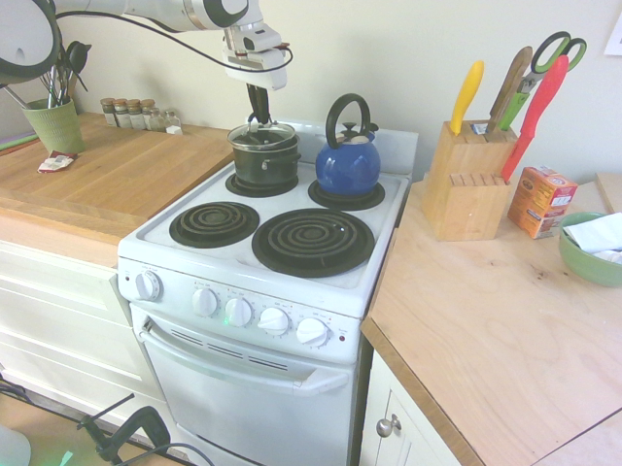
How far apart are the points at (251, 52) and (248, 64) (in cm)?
5.4
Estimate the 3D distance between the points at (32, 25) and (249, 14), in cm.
45.7
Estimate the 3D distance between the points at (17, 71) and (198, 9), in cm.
36.8
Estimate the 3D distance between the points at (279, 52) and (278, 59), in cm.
1.4
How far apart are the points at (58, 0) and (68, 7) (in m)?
0.02
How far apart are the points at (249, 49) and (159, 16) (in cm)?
16.8
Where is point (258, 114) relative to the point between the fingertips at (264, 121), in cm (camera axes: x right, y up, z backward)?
-1.4, 1.4, 1.6
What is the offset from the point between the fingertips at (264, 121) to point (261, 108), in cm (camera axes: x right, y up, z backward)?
-0.2, 2.0, 3.7
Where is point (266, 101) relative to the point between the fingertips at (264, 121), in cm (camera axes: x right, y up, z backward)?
0.9, 3.6, 3.9
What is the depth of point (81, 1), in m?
0.48
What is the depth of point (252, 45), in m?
0.74
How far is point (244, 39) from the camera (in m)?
0.75
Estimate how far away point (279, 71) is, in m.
0.77
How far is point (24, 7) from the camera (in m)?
0.37
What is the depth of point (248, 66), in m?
0.82
